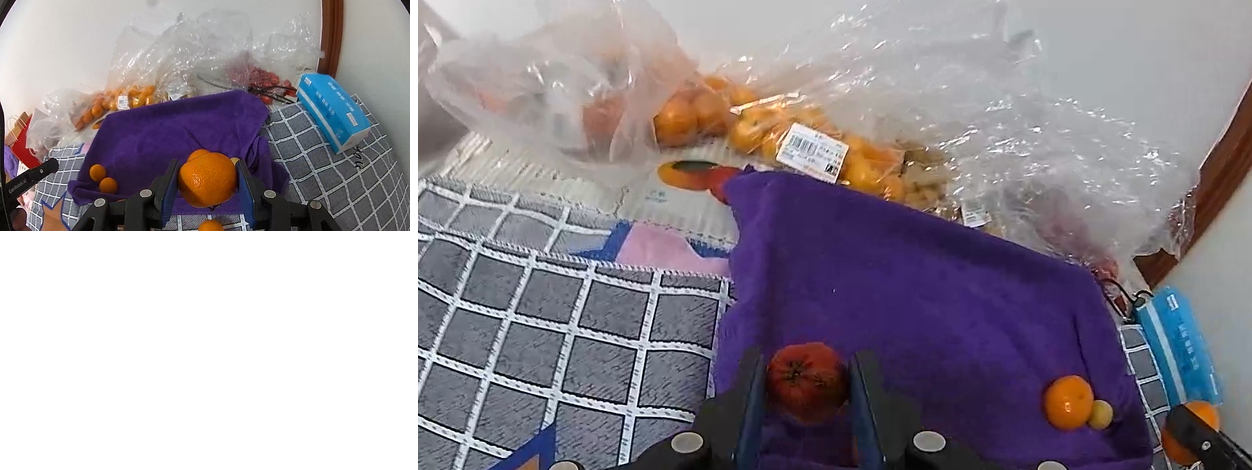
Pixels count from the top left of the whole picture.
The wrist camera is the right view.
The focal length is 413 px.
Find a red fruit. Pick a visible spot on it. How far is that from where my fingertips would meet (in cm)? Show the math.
Where the fingertips would meet: pixel (805, 366), depth ~ 13.1 cm
Red fruit: pixel (806, 381), depth ~ 10.9 cm
Forward = object depth - fingertip depth = 10.9 - 13.1 = -2.2 cm
Right of the fingertips ~ 0.0 cm
Down from the fingertips ~ -0.2 cm
Straight-line distance = sqrt(forward**2 + right**2 + down**2) = sqrt((-2.2)**2 + 0.0**2 + (-0.2)**2) = 2.2 cm
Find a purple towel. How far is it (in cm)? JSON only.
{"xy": [912, 290], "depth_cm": 29.9}
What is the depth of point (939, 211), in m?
0.34
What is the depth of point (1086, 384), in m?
0.24
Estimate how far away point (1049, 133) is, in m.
0.31
